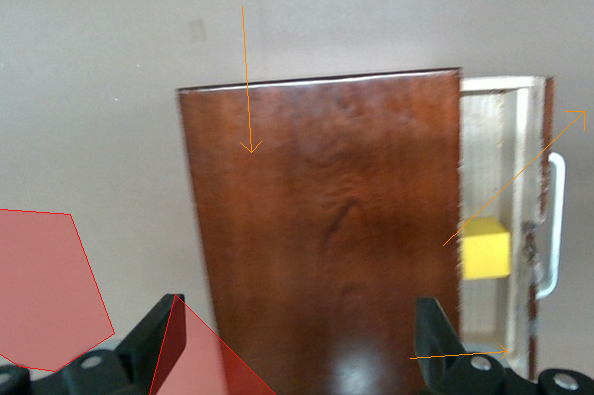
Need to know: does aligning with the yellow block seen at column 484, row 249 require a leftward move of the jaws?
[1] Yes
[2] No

2

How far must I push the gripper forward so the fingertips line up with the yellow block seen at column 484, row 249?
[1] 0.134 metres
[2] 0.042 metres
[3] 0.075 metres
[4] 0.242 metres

4

